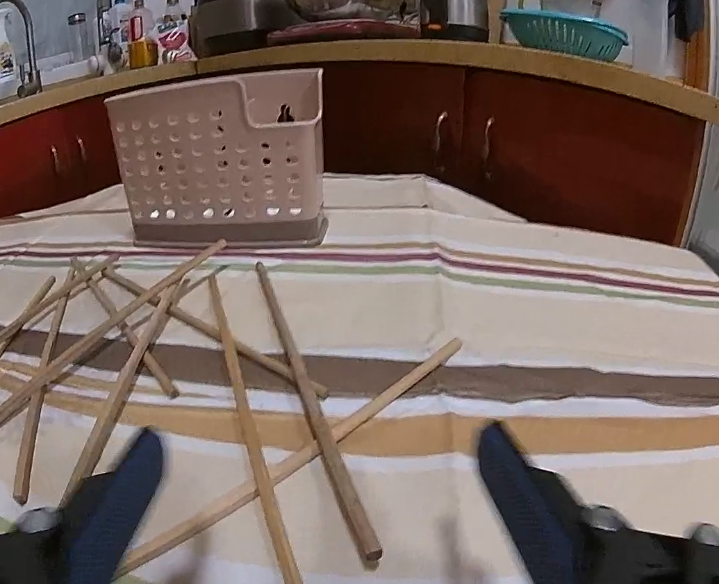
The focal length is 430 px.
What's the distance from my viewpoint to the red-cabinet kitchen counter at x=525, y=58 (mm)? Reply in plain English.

The red-cabinet kitchen counter at x=525, y=58 appears at a camera distance of 522 millimeters.

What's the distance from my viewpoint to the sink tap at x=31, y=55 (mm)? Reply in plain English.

The sink tap at x=31, y=55 appears at a camera distance of 849 millimeters.

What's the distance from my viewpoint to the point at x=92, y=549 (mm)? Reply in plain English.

The point at x=92, y=549 appears at a camera distance of 60 millimeters.

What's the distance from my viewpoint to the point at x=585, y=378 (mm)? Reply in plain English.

The point at x=585, y=378 appears at a camera distance of 217 millimeters.

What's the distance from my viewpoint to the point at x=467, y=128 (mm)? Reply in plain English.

The point at x=467, y=128 appears at a camera distance of 640 millimeters.

